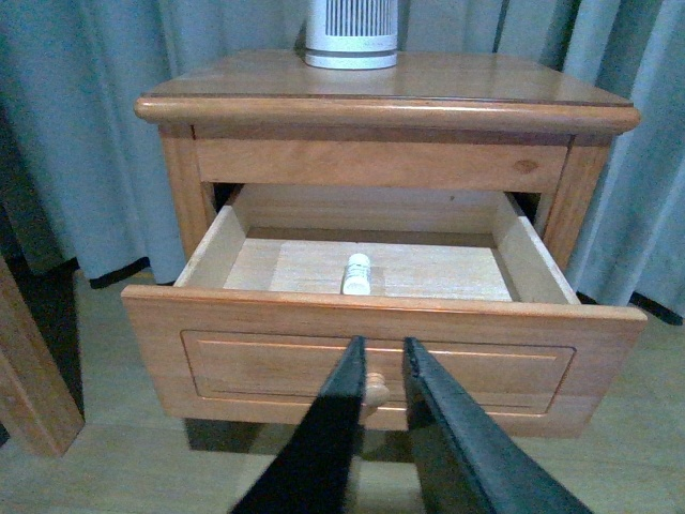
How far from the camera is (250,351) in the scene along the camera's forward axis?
0.310 m

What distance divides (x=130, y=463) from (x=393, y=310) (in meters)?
0.522

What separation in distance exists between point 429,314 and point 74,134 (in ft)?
2.451

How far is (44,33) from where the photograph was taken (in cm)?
65.9

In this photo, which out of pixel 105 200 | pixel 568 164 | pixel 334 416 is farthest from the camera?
pixel 105 200

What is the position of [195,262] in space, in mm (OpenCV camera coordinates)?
(-125, 0, 363)

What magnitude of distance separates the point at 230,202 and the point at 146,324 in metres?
0.212

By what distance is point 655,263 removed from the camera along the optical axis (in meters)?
0.822

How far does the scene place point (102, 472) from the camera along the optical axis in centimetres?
58.4

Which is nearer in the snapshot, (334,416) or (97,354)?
(334,416)

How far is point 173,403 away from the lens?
34.6cm

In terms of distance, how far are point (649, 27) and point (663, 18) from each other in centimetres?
1.6

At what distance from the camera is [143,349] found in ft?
1.034

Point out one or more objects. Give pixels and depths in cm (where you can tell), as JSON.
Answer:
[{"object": "nightstand", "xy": [482, 90]}, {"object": "drawer", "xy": [215, 311], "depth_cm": 29.1}, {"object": "round knob", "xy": [374, 393]}, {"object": "medicine bottle", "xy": [355, 274], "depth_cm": 42.2}, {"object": "white ribbed cylinder", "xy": [352, 32], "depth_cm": 51.4}]

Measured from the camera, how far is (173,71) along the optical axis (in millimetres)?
712

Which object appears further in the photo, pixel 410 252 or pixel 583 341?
pixel 410 252

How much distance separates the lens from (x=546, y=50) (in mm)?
681

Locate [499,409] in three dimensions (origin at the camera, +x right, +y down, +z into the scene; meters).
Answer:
(0.122, 0.113, 0.329)
